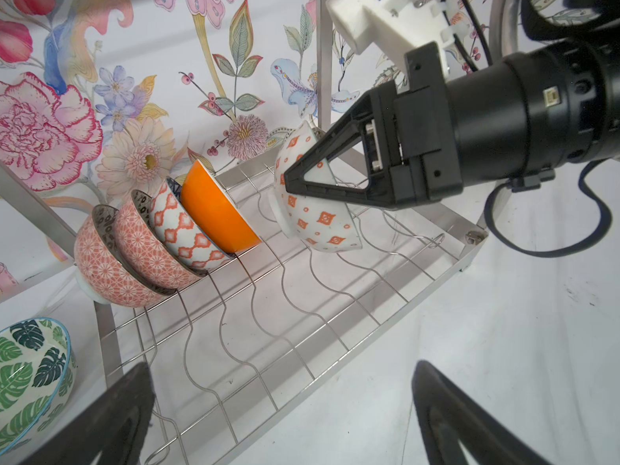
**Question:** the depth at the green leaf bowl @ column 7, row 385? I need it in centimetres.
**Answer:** 25.4 centimetres.

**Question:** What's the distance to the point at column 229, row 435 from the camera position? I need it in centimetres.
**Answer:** 24.1 centimetres.

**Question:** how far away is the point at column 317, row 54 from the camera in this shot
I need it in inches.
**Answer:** 13.9 inches.

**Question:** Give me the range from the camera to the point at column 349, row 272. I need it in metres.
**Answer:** 0.340 metres.

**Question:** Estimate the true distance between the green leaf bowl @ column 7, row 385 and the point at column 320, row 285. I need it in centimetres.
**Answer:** 35.5 centimetres.

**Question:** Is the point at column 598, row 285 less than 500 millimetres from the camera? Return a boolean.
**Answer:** True

